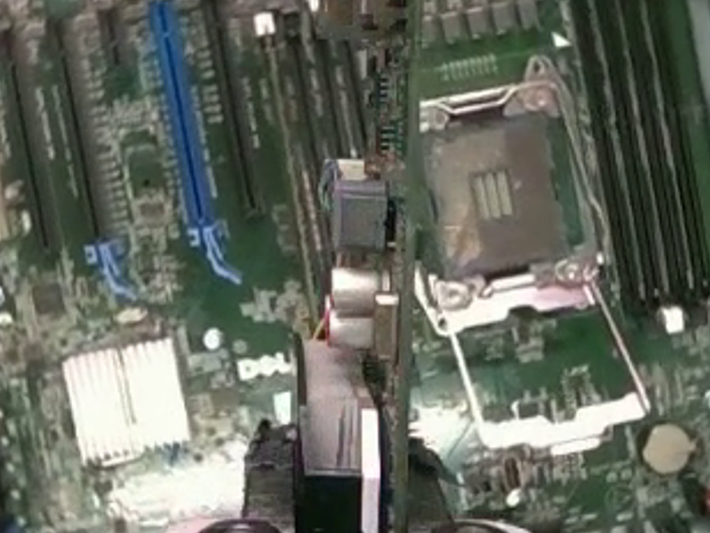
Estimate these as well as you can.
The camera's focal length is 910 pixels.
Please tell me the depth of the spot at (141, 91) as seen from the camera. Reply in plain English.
Its depth is about 0.351 metres.
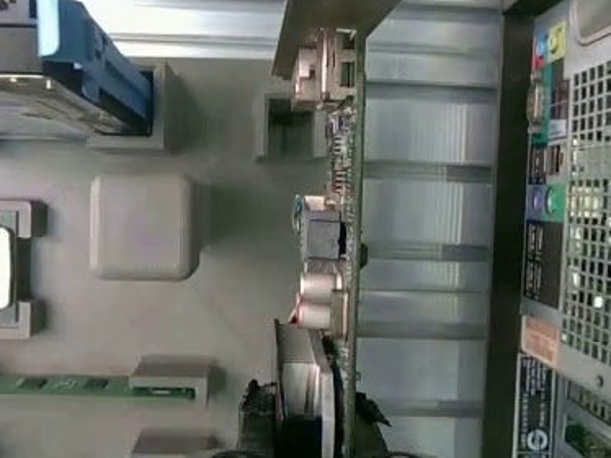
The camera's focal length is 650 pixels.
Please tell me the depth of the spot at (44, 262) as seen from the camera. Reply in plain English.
Its depth is about 0.308 metres.
